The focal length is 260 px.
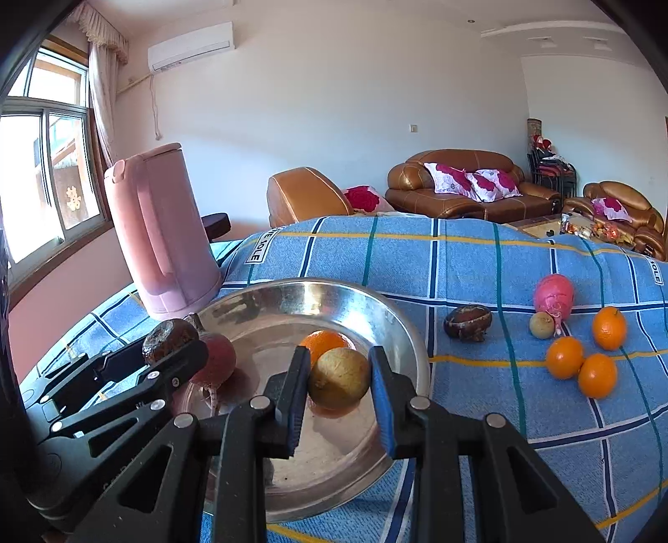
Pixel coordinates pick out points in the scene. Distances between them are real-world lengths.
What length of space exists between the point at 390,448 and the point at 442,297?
224 mm

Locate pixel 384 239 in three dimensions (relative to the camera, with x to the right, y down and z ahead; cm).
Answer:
(5.7, -5.9, 30.4)

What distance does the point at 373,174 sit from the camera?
2.410 m

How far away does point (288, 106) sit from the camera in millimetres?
1880

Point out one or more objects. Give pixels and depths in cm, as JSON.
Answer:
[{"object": "pink fruit", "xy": [554, 295], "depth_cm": 18.3}, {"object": "small green-brown ball", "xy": [542, 325], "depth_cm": 18.3}, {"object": "small tan-green round fruit", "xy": [339, 378], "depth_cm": 9.9}, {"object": "reddish-purple fruit", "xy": [217, 359], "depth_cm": 18.4}]

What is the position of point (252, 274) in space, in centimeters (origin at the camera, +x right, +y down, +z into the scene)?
(-11.4, -1.8, 33.4)

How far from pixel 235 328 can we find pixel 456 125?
3.301 meters

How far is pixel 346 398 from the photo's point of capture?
0.098 meters

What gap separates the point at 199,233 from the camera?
12.57 inches

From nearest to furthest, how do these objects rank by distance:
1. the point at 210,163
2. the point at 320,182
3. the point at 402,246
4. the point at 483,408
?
the point at 483,408, the point at 402,246, the point at 320,182, the point at 210,163

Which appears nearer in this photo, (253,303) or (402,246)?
(253,303)

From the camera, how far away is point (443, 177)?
6.646 feet

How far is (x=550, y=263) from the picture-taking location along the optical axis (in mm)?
224

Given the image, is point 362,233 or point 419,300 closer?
point 419,300

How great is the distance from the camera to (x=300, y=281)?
0.879 feet

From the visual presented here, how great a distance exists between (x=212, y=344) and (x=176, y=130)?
2433mm

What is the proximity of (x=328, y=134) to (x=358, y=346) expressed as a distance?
2409mm

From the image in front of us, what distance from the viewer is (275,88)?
175.8cm
